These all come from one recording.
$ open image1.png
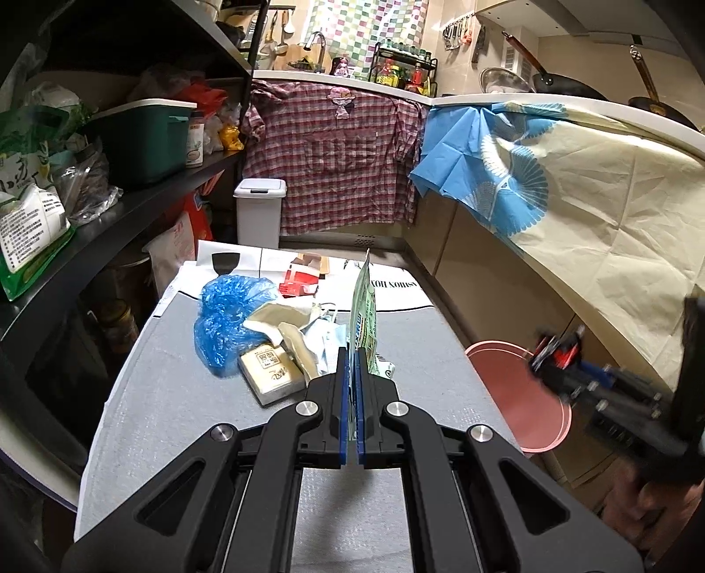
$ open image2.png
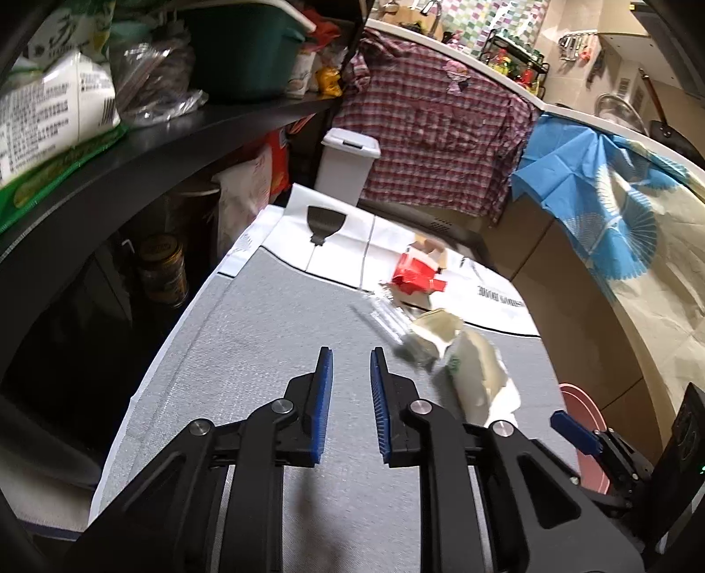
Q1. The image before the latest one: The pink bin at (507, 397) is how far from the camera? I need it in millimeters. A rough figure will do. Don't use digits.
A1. Four hundred ninety-three millimetres

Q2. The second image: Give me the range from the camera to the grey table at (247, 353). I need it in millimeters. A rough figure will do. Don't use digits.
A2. Two hundred ten millimetres

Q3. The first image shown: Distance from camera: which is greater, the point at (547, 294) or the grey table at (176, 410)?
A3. The point at (547, 294)

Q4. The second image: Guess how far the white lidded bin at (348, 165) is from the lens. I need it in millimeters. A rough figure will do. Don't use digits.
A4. Eight hundred thirty-two millimetres

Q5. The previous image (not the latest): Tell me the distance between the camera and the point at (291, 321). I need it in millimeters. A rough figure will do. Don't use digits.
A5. Three hundred twenty-one millimetres

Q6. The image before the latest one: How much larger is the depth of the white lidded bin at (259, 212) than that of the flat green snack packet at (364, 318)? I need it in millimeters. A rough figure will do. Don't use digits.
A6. Eight hundred millimetres

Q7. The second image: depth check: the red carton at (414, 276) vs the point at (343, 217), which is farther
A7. The point at (343, 217)

